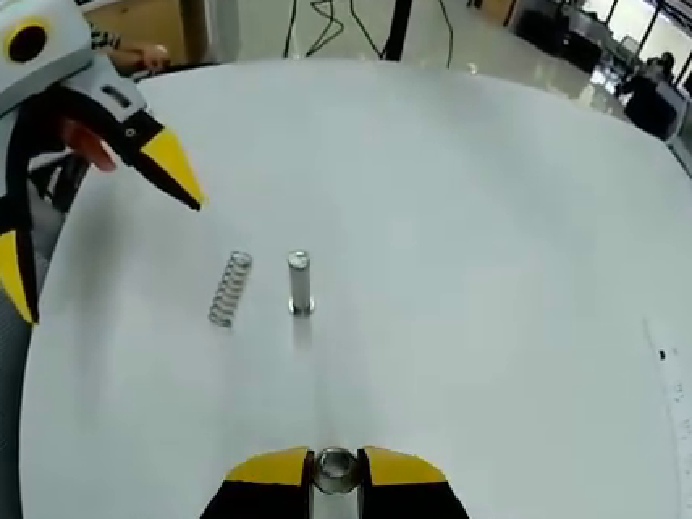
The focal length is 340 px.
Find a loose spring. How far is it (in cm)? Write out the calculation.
Position in the image: (230, 288)
Endpoints: (217, 325), (242, 252)
Span in pixels = sqrt((242 - 217)^2 + (325 - 252)^2) = 77 px
Physical span ≈ 5.3 cm
Depth = focal length * physical span / span in pixels = 340 * 5.3 / 77 = 23.4 cm
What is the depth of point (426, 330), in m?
0.224
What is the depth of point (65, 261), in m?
0.236
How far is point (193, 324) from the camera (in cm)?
21.8
